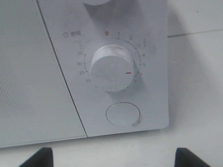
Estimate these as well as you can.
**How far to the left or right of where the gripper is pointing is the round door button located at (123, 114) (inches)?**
right by 0.5 in

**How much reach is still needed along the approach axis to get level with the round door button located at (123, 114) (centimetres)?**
11.8 cm

